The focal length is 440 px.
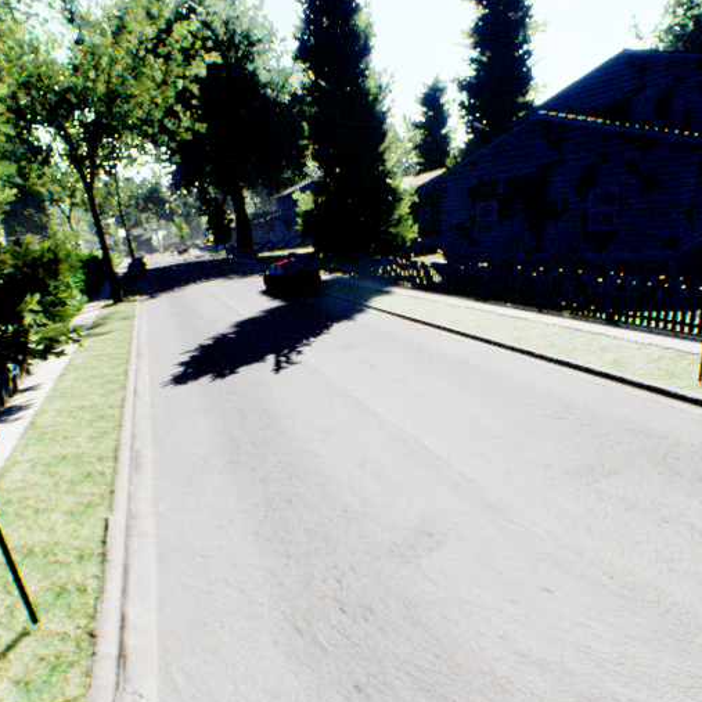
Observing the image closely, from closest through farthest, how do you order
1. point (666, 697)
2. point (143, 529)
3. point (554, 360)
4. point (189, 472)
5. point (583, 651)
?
point (666, 697) < point (583, 651) < point (143, 529) < point (189, 472) < point (554, 360)

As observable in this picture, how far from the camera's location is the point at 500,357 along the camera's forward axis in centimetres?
1063

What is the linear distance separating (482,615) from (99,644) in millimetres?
3502

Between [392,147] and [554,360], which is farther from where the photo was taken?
[392,147]

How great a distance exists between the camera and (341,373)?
1069cm

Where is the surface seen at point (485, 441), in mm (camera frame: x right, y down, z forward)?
(2079, 1417, 6946)

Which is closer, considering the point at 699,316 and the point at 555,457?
the point at 555,457

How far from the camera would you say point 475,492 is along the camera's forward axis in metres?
5.72

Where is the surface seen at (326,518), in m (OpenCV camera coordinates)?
(-0.32, 2.11, 5.49)

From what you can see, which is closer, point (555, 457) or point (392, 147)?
point (555, 457)

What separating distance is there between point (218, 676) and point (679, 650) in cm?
374

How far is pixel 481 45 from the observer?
141 feet

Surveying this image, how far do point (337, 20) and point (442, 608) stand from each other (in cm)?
2633

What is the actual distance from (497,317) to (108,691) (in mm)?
12802

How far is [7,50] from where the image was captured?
22.2 meters

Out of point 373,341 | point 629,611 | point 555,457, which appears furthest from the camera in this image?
point 373,341

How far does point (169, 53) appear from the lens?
45921 millimetres

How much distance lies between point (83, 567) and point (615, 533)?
591 centimetres

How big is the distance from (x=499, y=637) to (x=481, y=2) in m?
52.7

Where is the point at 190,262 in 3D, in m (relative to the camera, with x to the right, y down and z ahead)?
(-23.27, -12.65, 63.50)

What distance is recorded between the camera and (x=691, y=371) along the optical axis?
8459mm

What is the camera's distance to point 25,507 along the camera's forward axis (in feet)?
20.3

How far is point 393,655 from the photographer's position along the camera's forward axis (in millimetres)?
3673
